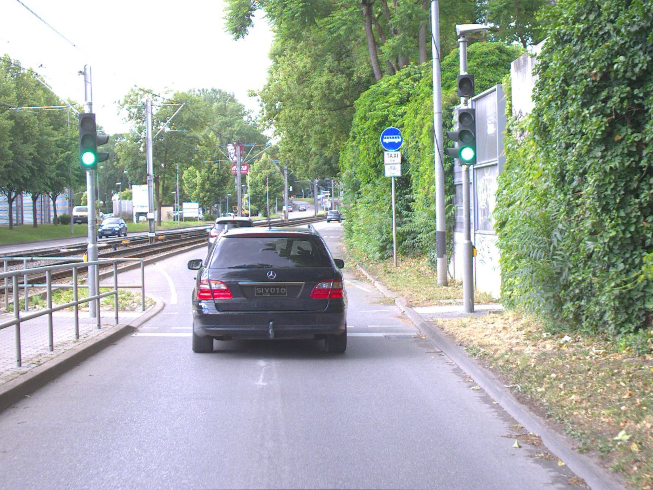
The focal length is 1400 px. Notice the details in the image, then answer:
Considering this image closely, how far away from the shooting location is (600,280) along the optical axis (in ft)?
45.8

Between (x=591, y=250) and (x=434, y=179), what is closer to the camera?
(x=591, y=250)

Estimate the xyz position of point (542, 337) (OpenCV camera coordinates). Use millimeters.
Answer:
(2417, 1033, 15687)

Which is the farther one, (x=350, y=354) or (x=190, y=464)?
(x=350, y=354)

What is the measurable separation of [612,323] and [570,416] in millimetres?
3607

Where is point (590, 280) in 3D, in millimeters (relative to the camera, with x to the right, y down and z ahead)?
(2701, 358, 14370)

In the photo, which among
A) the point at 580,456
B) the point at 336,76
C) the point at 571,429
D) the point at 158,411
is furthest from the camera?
the point at 336,76

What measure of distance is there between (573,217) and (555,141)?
55.0 inches

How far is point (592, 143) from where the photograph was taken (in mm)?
13671

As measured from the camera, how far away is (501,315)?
20097mm

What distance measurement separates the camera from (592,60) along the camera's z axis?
1364 cm

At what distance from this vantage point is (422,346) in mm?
17910

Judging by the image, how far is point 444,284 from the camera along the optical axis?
97.5 feet

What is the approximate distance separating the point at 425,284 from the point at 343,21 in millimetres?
17168

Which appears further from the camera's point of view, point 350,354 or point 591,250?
point 350,354

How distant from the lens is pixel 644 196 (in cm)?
1315

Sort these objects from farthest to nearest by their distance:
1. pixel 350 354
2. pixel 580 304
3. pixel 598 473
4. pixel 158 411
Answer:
pixel 350 354, pixel 580 304, pixel 158 411, pixel 598 473

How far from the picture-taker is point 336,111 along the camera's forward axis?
184 feet

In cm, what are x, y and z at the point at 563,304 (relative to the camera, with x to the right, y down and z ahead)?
(271, 67, 1602)

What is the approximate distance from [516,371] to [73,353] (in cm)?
504

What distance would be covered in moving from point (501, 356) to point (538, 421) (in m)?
4.07

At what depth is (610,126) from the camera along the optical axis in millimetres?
13211

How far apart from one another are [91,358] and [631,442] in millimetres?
7477
